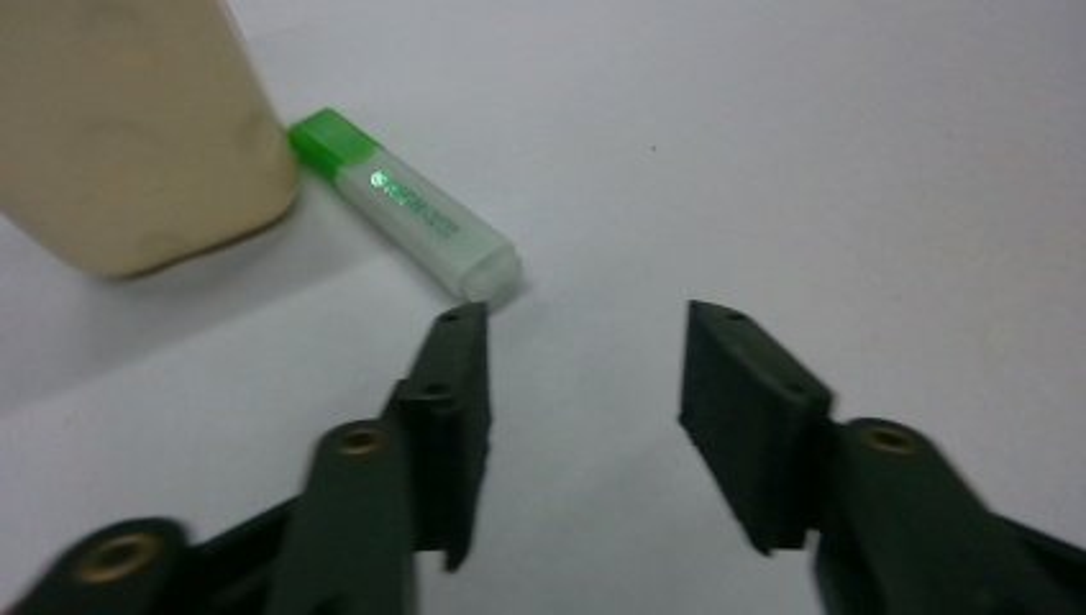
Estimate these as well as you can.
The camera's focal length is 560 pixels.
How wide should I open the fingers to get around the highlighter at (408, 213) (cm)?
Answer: 2.4 cm
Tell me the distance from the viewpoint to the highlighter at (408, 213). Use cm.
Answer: 19.1 cm
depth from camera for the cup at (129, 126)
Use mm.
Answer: 155 mm
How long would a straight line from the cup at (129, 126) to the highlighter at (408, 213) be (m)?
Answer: 0.081 m
